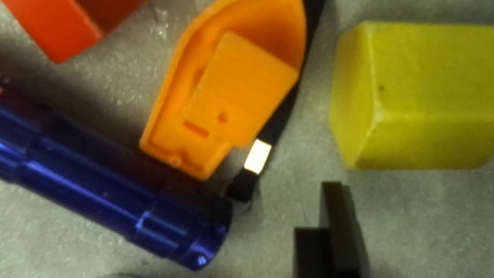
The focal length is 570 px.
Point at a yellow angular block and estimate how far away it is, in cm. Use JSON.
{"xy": [428, 102], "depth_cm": 14.0}
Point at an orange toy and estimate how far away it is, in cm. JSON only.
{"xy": [239, 54], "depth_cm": 12.7}
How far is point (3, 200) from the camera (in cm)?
17.2
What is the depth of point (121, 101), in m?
0.17
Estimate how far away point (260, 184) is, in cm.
18.3
